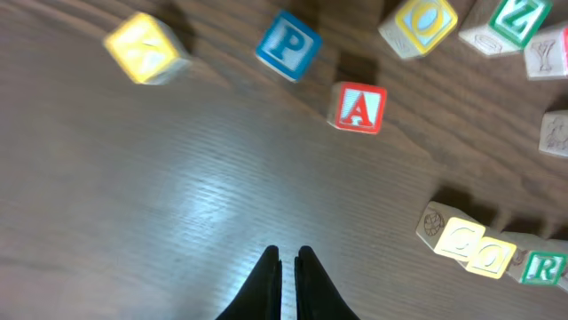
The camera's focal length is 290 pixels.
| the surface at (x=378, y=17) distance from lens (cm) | 20 |
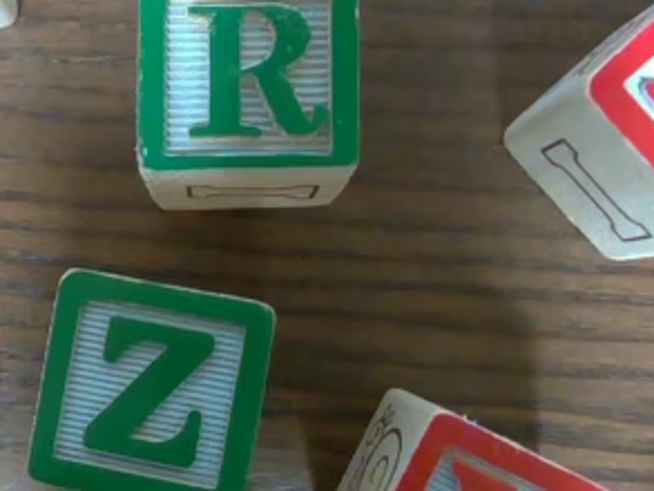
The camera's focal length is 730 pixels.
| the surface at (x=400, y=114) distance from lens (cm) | 13 |
